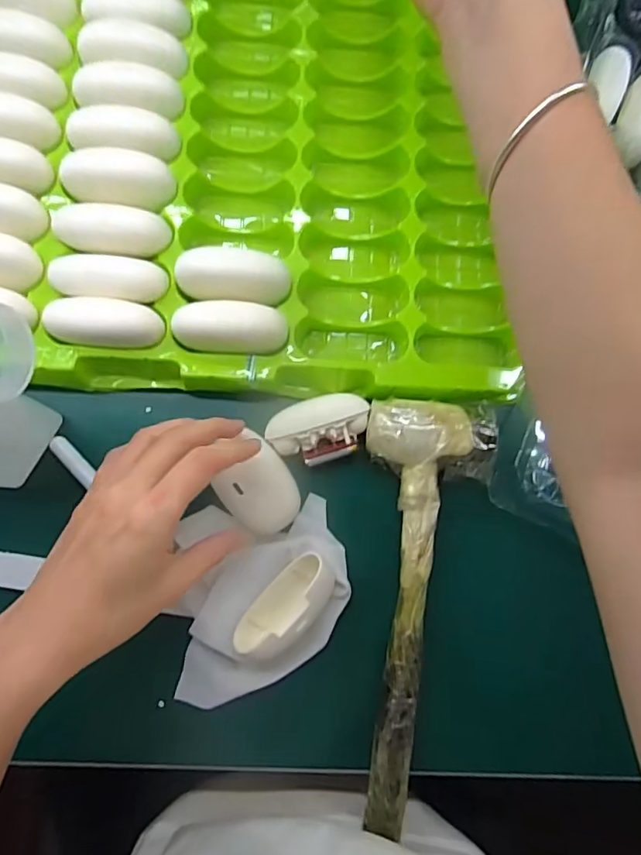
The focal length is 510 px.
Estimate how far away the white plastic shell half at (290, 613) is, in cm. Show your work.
Endpoints: (327, 562), (242, 657)
Physical size ≈ 7.5 cm
Apparent size = √((327 − 242)² + (657 − 562)²) = 127 px
Depth = focal length × physical size ÷ apparent size = 510 × 7.5 ÷ 127 = 30.1 cm
